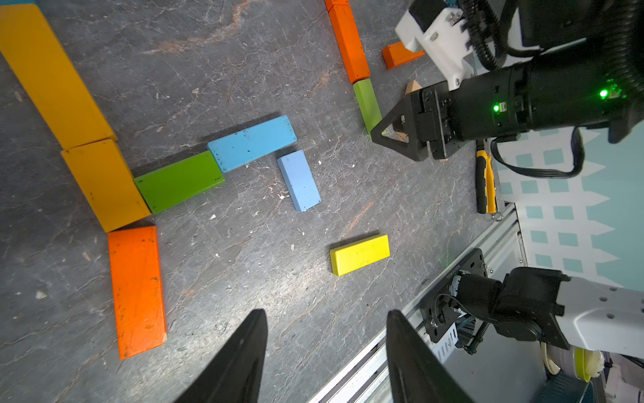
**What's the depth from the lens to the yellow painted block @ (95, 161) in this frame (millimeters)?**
163

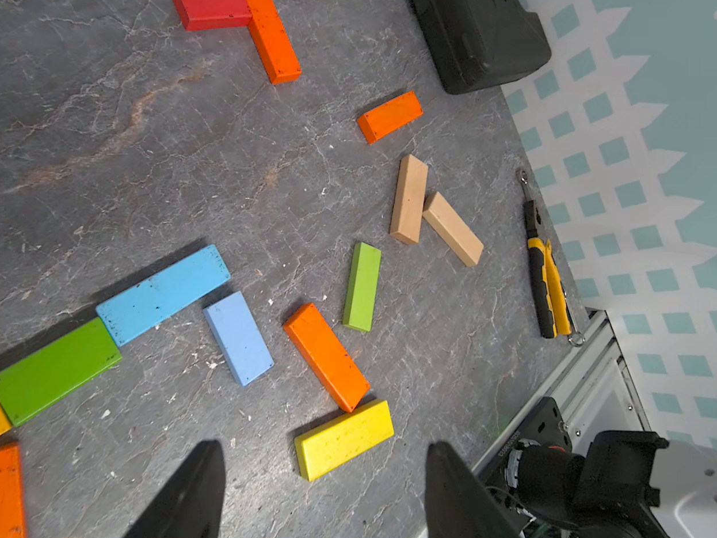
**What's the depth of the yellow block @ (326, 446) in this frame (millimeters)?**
303

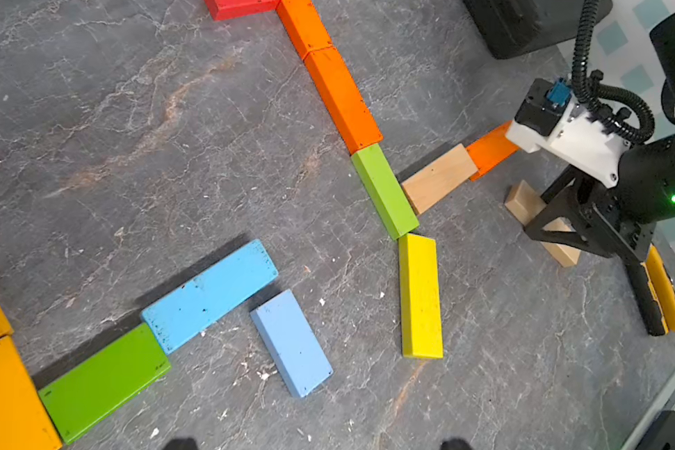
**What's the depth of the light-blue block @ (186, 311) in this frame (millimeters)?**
280

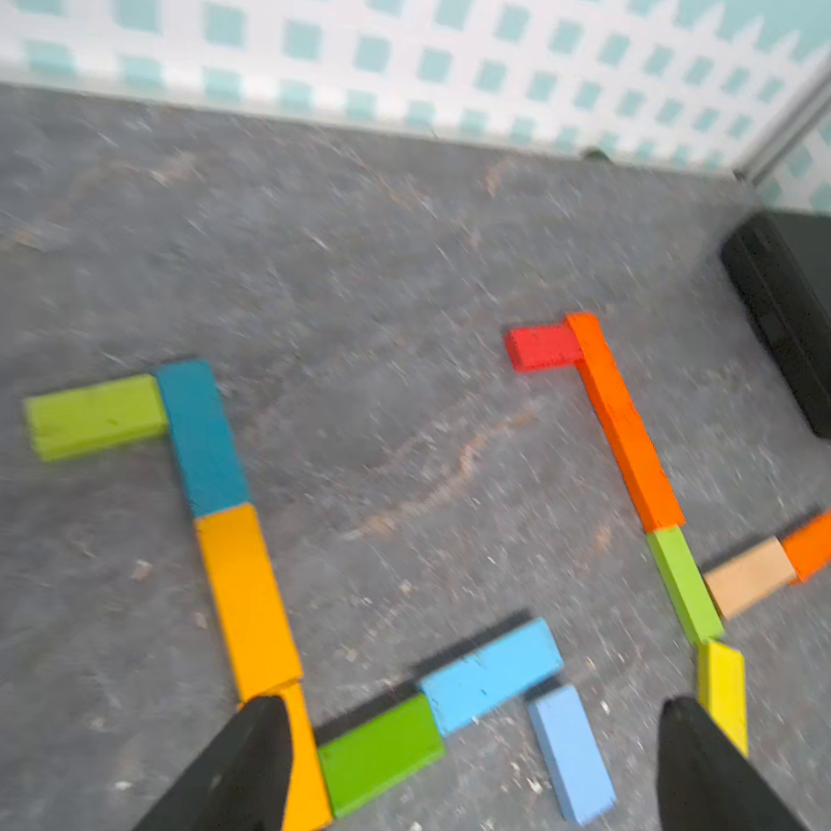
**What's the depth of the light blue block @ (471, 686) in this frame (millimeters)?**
325

